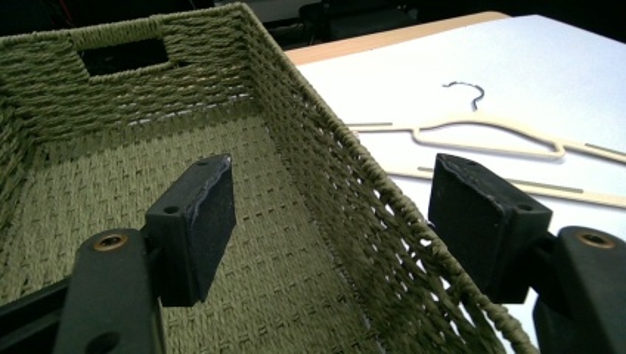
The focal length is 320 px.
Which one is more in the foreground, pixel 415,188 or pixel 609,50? I'd say pixel 415,188.
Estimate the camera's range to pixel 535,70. 48.4 cm from the camera.
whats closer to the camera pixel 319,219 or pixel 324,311 Pretty sure it's pixel 324,311.
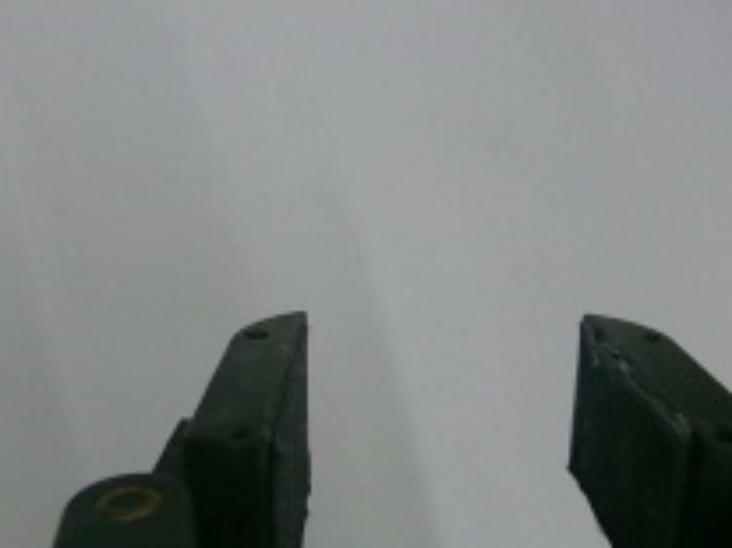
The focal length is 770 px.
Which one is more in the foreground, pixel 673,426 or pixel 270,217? I'd say pixel 673,426.
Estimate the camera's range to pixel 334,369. 19.2 cm from the camera.
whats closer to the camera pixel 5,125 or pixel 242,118 Pretty sure it's pixel 5,125.
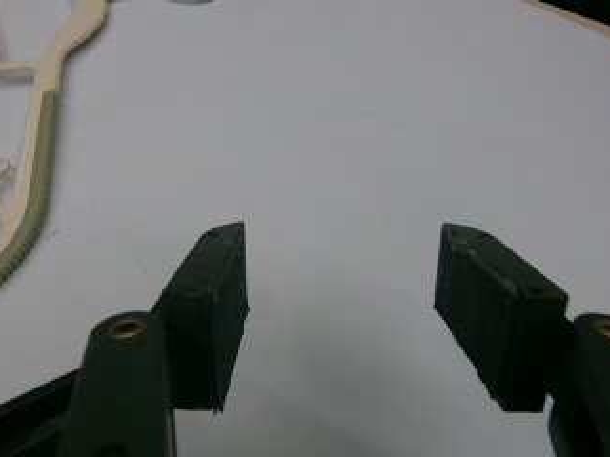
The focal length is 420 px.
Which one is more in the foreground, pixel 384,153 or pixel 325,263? I'd say pixel 325,263.
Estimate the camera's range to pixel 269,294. 16.2 cm from the camera.
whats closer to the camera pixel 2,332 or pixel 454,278 Pretty sure it's pixel 454,278.
